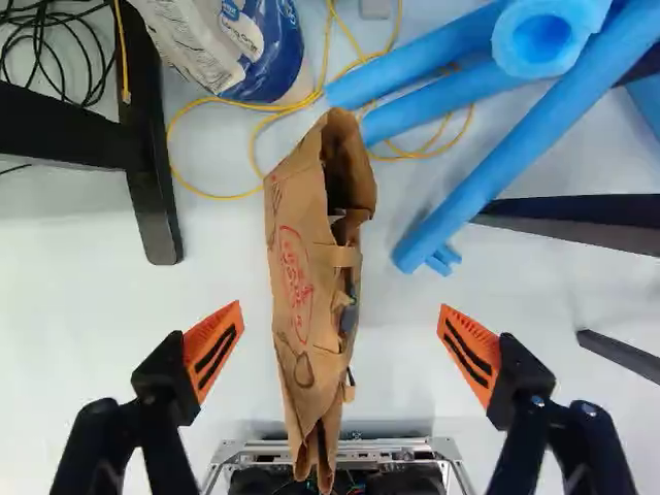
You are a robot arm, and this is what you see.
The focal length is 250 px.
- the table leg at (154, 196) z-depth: 0.486 m.
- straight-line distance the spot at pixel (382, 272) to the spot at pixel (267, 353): 0.340 m.
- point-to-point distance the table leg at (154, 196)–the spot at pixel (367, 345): 0.563 m.
